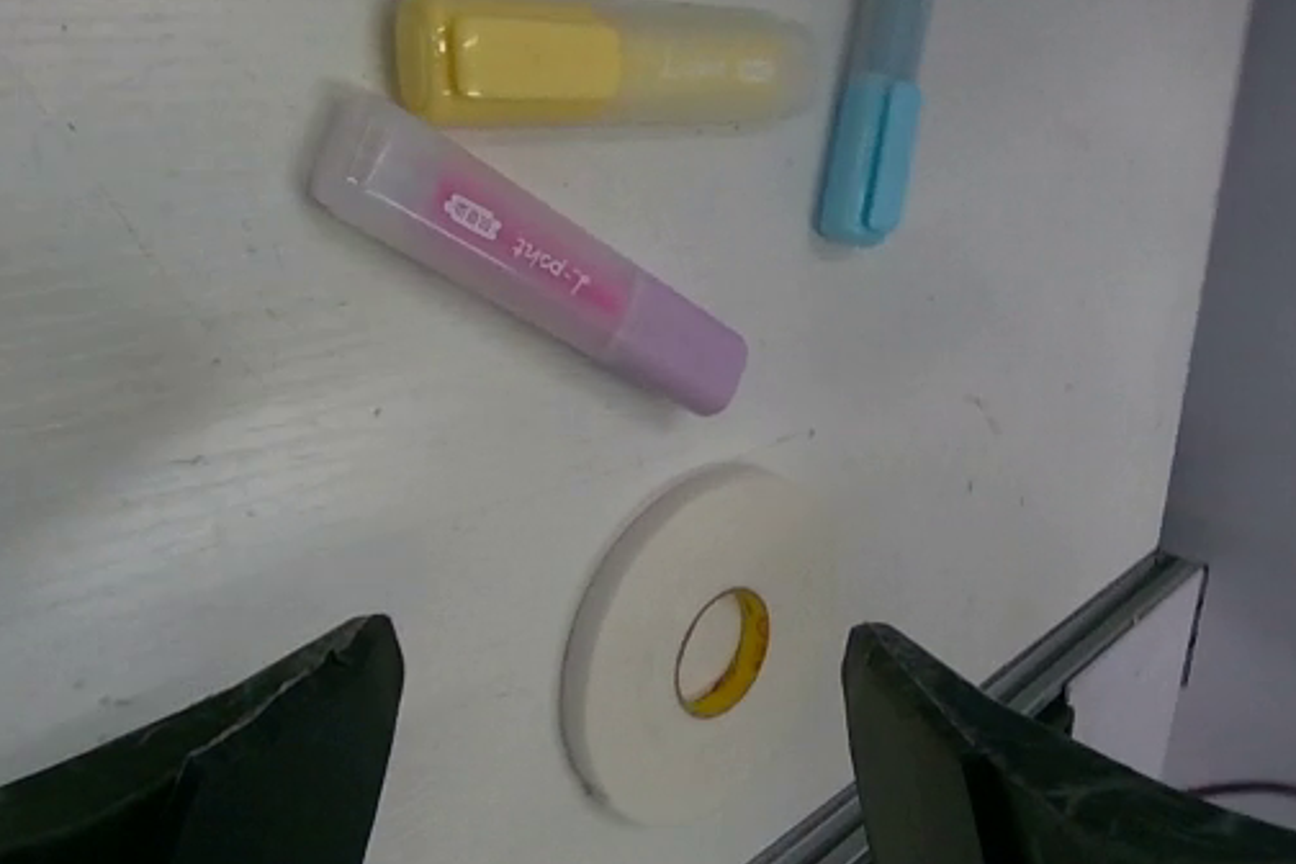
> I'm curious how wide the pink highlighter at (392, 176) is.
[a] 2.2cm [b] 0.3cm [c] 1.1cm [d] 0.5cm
[a] 2.2cm
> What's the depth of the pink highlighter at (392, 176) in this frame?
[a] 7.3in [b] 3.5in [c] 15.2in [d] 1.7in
[a] 7.3in
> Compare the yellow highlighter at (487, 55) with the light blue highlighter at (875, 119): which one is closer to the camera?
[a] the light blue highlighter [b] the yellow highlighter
[b] the yellow highlighter
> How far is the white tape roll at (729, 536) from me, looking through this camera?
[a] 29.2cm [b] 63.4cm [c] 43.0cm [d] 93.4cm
[a] 29.2cm
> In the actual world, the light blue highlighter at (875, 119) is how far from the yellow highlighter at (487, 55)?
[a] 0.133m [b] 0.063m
[a] 0.133m
